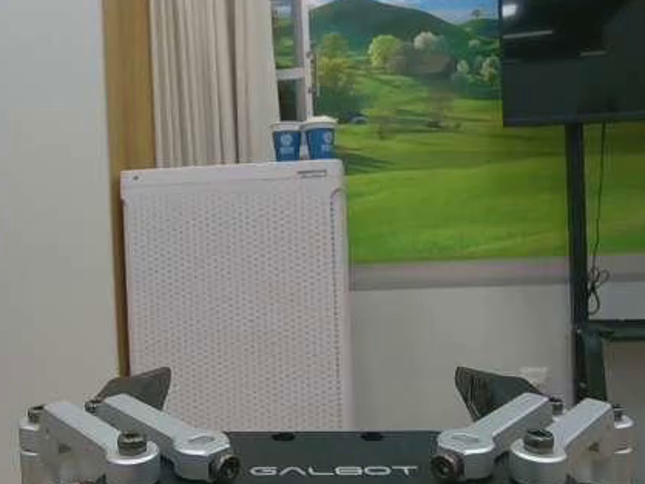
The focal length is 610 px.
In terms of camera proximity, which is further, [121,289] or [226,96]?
[226,96]

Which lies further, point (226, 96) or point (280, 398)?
point (226, 96)

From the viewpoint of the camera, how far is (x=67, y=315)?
1.501m

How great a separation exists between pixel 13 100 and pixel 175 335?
72.5cm

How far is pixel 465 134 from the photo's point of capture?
1.904 metres

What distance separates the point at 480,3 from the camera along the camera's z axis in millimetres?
1889

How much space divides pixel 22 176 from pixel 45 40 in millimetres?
347

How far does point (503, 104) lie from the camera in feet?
5.448

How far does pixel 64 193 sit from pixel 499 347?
134.6 centimetres

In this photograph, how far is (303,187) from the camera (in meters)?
1.463

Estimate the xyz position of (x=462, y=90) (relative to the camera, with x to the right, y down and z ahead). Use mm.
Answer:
(427, -468, 1901)

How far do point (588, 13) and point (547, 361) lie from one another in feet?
3.305

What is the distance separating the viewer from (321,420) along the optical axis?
1.484m

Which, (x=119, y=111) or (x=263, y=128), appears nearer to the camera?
(x=119, y=111)

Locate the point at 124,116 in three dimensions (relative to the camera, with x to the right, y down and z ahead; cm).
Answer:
(-53.4, -33.8, 160.1)

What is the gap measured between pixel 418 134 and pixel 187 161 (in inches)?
28.27

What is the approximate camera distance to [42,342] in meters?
1.508

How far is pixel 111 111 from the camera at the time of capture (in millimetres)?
1517

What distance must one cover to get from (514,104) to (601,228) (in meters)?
0.514

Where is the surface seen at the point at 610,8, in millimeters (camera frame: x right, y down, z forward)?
(746, -609, 1621)

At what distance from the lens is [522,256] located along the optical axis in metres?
1.903
